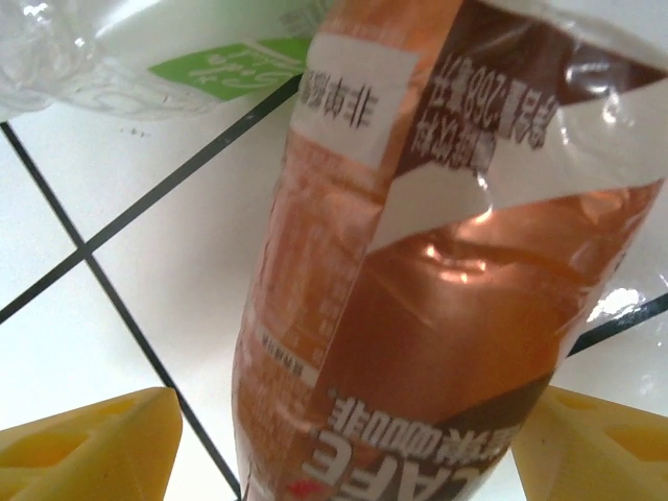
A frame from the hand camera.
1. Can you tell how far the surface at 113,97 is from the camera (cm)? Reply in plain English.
Measured from the camera, the surface at 113,97 is 12.2 cm away.
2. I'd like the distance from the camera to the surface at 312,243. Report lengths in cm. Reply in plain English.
The surface at 312,243 has a depth from the camera of 6.4 cm.
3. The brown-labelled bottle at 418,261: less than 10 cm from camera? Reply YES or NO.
YES
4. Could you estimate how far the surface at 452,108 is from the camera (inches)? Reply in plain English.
From where the picture was taken, the surface at 452,108 is about 2.2 in away.
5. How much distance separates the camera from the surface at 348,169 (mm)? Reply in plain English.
The range from the camera to the surface at 348,169 is 62 mm.
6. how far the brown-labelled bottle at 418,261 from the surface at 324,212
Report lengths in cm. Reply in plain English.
The vector from the brown-labelled bottle at 418,261 to the surface at 324,212 has a length of 1.6 cm.
